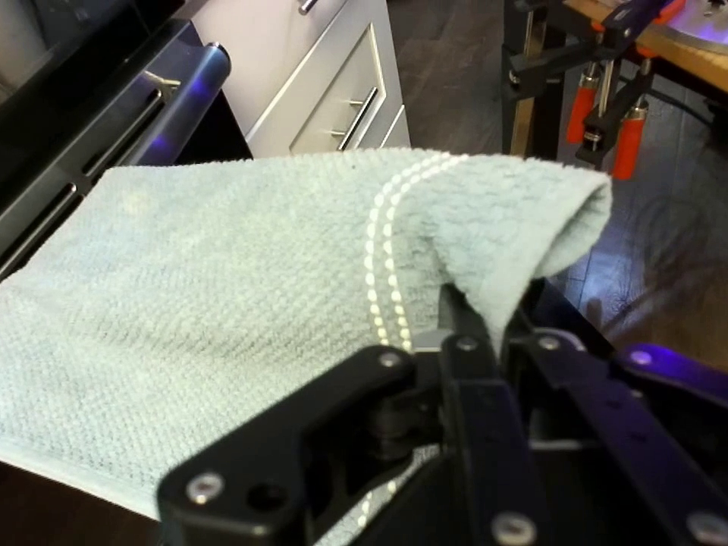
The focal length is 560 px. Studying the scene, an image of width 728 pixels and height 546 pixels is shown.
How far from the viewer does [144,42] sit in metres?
0.48

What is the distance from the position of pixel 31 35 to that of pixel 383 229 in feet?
1.67

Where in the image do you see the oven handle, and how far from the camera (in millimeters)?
[188, 114], 482 millimeters

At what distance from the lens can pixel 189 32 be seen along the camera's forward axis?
517 millimetres

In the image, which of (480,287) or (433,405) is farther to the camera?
(480,287)

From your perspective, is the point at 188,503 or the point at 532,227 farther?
the point at 532,227

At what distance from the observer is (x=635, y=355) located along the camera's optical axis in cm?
11.6

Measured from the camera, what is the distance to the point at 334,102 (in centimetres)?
82.7

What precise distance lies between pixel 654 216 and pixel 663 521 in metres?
1.35

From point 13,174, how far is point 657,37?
52.0cm

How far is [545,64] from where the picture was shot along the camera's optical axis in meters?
0.54

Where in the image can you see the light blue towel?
(217, 281)

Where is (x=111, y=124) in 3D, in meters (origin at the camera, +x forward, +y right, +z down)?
(0.463, -0.207, -0.122)

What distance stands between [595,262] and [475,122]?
0.57 meters

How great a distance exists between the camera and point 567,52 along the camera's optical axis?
1.762ft

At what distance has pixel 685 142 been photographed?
1362 millimetres

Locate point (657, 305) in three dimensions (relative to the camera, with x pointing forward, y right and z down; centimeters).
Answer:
(112.5, 60.2, 6.6)

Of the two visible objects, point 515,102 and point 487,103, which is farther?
point 487,103

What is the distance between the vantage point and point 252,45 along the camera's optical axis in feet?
2.08
